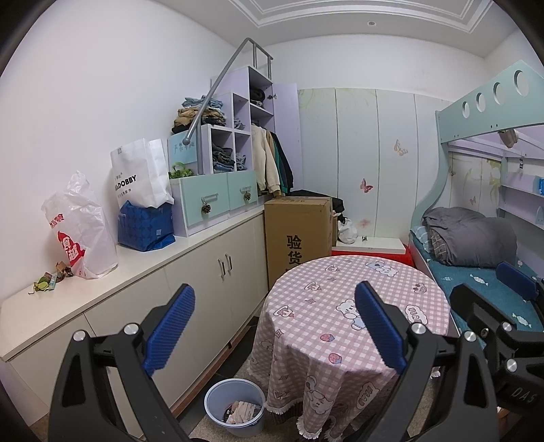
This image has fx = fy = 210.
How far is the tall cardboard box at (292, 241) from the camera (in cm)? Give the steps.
Physical size ≈ 47.4 cm
Opposite edges: (266, 243), (332, 240)
Apparent size = √((332 - 266)² + (243 - 240)²) = 66 px
Depth = focal length · physical size / apparent size = 210 · 47.4 / 66 = 150.8 cm
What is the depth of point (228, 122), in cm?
126.1
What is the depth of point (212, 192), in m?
1.13
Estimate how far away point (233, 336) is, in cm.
120.8
